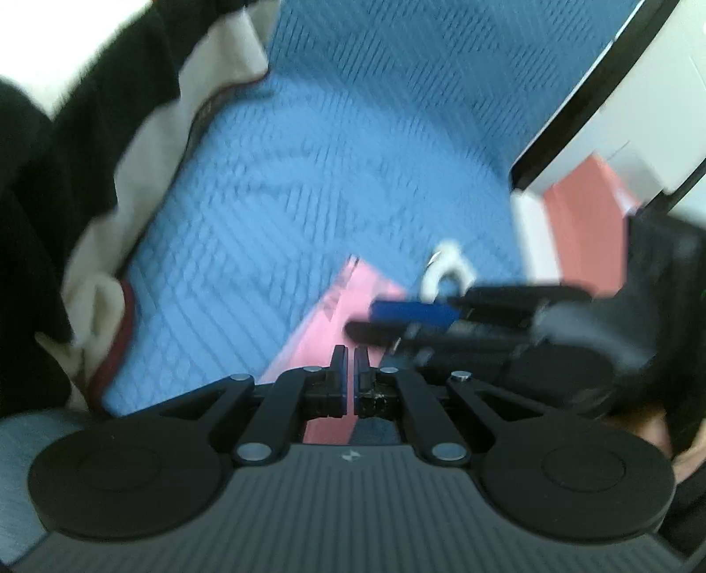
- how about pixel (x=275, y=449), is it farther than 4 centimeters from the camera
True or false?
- true
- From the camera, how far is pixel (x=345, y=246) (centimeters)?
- 26.5 centimeters
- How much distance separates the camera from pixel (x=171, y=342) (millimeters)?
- 183 millimeters
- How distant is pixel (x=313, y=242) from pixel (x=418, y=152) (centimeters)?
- 19.6 centimeters
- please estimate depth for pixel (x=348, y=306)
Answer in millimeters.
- 235 millimeters
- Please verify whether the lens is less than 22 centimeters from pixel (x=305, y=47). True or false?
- false
